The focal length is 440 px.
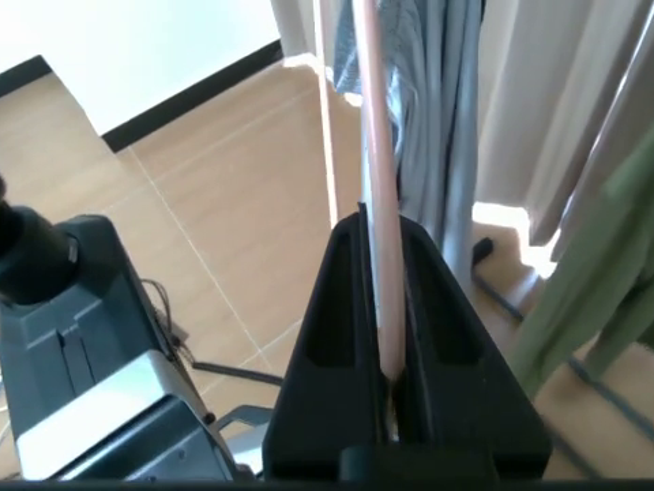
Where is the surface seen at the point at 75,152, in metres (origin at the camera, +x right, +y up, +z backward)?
(-1.012, 0.377, -1.827)

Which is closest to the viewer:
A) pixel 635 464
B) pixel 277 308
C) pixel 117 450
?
pixel 117 450

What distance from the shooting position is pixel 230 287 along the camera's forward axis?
1.349 m

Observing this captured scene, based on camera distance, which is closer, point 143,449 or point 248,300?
point 143,449

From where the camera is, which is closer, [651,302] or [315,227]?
[651,302]

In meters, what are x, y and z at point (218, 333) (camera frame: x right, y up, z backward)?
(-0.305, -0.249, -1.276)

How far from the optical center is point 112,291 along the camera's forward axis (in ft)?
1.562

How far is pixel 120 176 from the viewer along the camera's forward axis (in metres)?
1.695

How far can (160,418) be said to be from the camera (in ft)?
1.264

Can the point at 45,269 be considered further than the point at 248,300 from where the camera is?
No

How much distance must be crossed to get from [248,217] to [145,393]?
3.595 feet

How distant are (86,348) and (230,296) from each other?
2.927 feet

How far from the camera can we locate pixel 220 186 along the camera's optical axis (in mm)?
1564

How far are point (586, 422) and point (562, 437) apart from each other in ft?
0.198

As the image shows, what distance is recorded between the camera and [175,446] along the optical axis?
1.282ft

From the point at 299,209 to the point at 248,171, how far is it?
0.874ft

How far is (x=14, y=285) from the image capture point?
43.9 cm

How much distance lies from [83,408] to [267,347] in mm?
839

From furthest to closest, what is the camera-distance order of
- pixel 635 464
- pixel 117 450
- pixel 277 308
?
pixel 277 308 → pixel 635 464 → pixel 117 450

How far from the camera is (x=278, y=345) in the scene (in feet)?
4.006

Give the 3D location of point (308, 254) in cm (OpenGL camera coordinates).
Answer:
(-5.3, -2.6, -134.7)

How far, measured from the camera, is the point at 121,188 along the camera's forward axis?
5.441ft

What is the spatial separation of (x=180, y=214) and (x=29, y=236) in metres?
1.128
